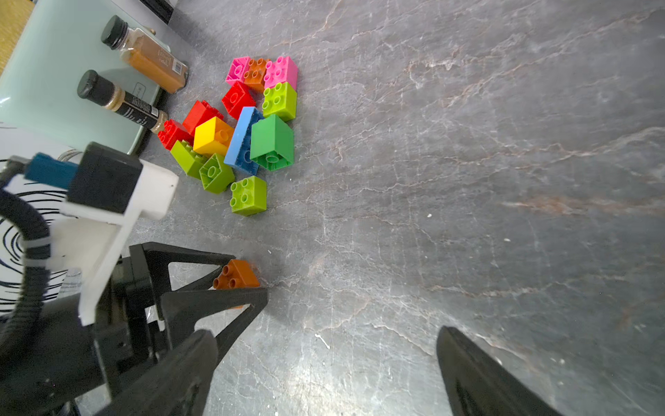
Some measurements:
the pink brick at pixel (280, 70) position wrt fingertips - left by 5.2 cm / up by 9.9 cm / forward by 23.0 cm
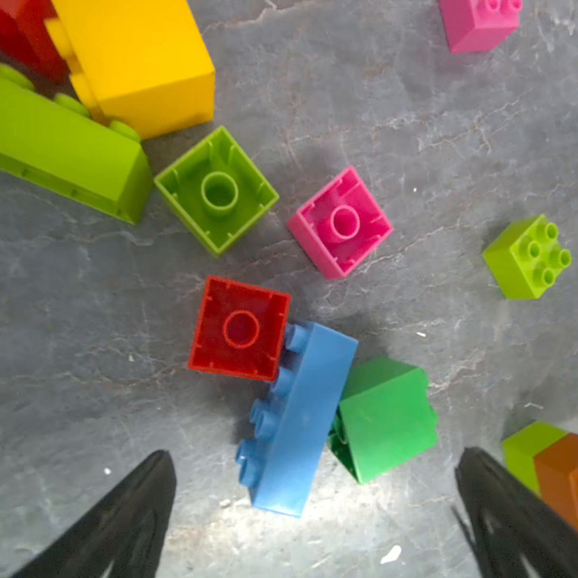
the pink brick at pixel (479, 22) position wrt fingertips - right by 8.5 cm / up by 12.8 cm / forward by 14.4 cm
